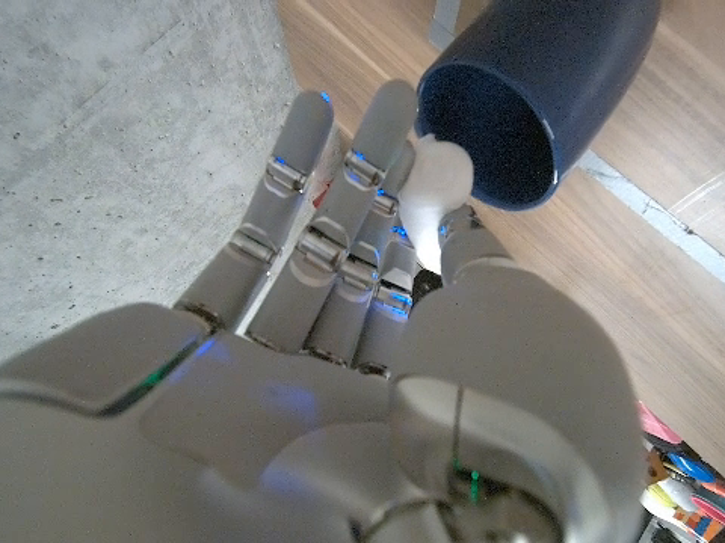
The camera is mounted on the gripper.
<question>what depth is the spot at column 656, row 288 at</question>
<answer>Its depth is about 0.281 meters.</answer>
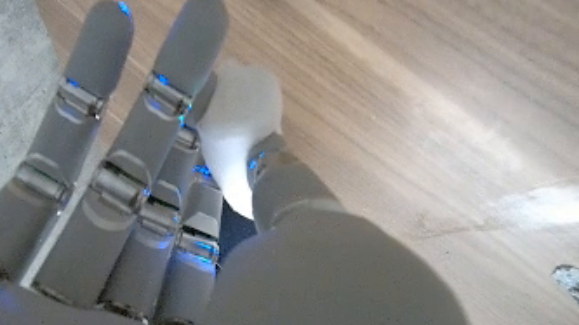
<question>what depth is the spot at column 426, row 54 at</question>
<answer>Its depth is about 0.215 meters.</answer>
